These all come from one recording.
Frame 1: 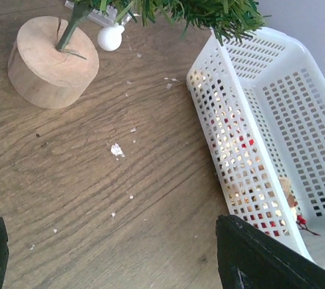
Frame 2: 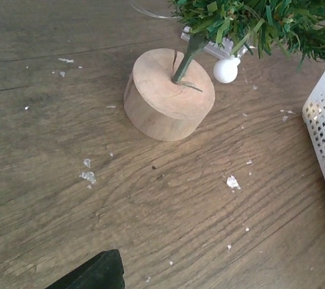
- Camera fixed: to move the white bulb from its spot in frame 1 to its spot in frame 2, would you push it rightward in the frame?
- Yes
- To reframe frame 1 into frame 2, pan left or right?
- Left
